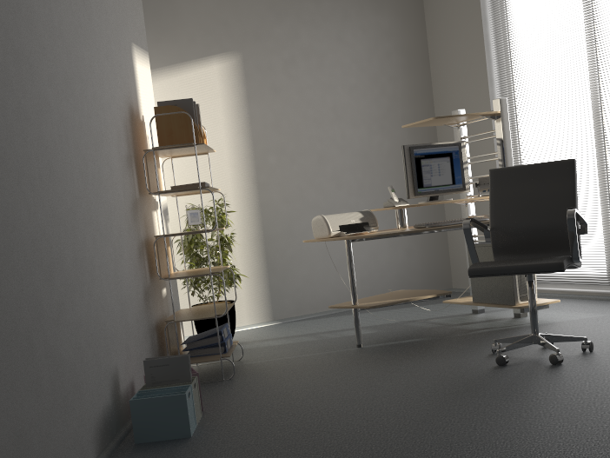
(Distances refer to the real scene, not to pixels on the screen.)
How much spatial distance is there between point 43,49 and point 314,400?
1.99m

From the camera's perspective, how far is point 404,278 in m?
7.26

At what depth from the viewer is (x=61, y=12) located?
3.38m

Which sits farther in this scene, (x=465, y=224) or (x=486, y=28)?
(x=486, y=28)

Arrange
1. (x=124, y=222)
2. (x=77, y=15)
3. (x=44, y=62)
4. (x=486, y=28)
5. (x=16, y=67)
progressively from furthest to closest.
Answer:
1. (x=486, y=28)
2. (x=124, y=222)
3. (x=77, y=15)
4. (x=44, y=62)
5. (x=16, y=67)

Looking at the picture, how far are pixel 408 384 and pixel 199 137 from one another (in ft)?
6.49

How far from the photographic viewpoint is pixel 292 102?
6793mm

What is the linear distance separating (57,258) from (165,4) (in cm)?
390

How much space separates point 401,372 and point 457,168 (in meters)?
1.95

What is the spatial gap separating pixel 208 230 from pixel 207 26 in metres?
2.62

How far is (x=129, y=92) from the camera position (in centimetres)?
459

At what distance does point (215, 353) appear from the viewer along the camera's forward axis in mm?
4597

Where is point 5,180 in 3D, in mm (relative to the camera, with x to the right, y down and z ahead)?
(-960, -155, 2500)

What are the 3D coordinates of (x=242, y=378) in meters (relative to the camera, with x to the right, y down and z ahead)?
(-0.37, 0.87, 4.46)

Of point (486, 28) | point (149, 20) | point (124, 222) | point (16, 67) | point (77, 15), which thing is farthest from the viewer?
point (486, 28)

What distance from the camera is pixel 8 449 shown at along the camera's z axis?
2247mm

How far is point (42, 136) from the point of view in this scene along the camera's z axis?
115 inches

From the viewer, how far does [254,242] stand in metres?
6.58

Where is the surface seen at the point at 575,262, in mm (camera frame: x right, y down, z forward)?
(1397, 170, 3948)

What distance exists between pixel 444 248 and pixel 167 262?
146 inches

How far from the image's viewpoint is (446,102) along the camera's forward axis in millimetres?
7314

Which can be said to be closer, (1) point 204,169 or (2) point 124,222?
(2) point 124,222
